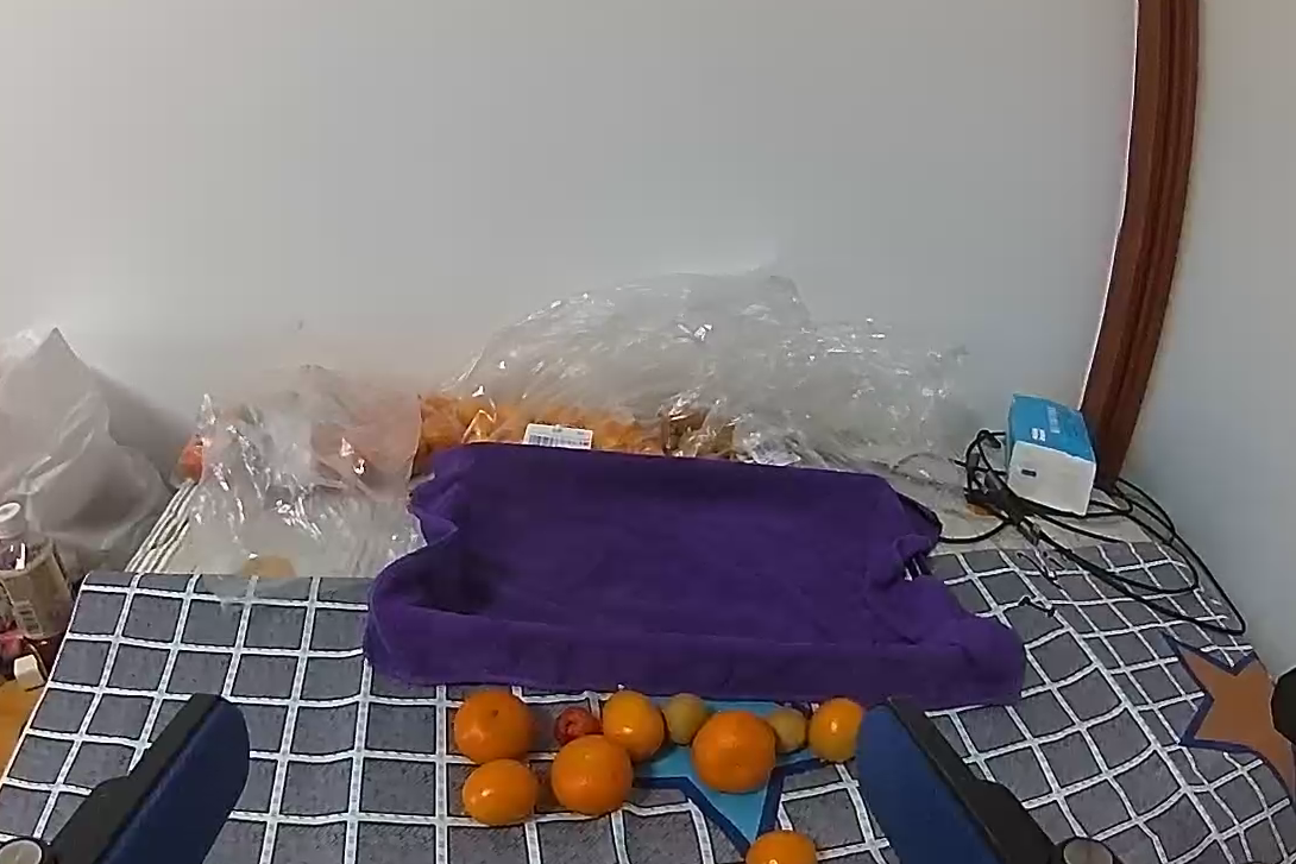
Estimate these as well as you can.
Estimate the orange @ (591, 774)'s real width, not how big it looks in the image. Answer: approx. 39 mm
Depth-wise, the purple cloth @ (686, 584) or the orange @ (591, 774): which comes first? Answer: the orange
